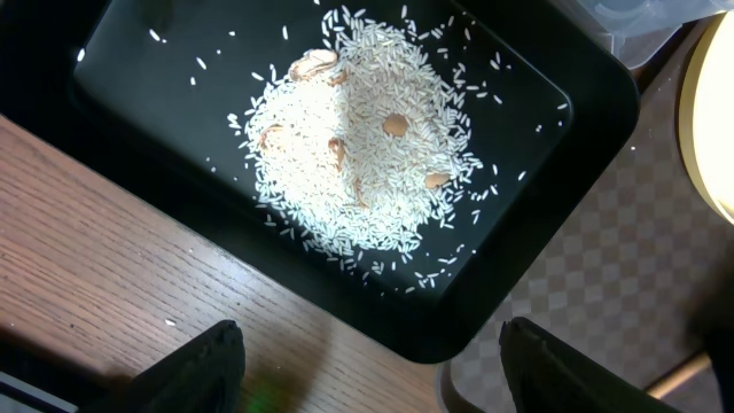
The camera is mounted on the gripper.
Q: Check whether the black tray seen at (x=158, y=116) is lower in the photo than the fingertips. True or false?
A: false
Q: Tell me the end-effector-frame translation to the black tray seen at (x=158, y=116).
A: left by 11.7 cm, up by 2.7 cm, forward by 13.6 cm
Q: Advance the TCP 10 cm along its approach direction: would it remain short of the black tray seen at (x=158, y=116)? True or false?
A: true
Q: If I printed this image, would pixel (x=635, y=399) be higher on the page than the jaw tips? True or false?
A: false
